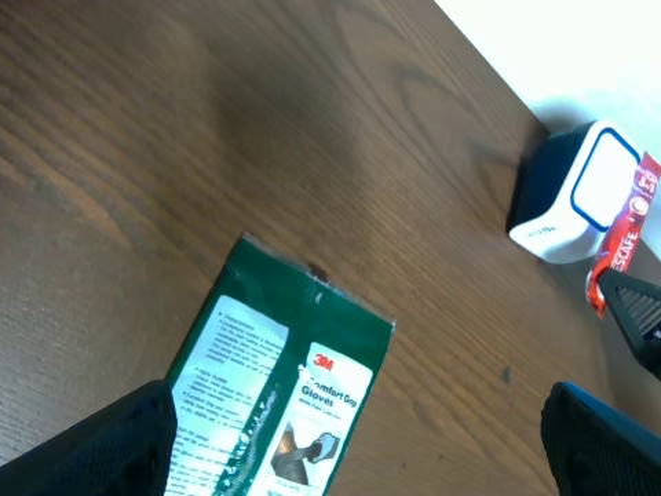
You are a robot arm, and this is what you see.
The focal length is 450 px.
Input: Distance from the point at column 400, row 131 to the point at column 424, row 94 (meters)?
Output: 0.052 m
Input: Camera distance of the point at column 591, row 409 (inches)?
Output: 3.0 in
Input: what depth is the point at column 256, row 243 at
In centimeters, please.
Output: 31.1 cm
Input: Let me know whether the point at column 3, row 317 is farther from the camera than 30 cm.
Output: No
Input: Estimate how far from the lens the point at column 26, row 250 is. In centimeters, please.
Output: 24.8 cm
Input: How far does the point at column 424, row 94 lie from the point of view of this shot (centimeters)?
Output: 40.8 cm
